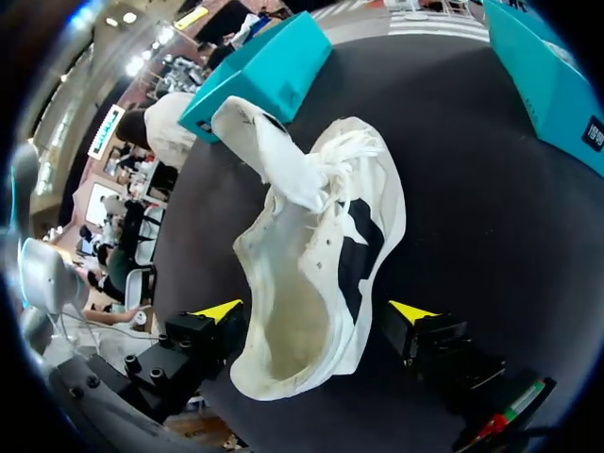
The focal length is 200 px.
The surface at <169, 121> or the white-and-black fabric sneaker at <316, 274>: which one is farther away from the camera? the surface at <169, 121>
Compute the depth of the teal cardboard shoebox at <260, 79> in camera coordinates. 240mm
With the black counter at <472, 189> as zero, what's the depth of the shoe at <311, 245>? -44mm
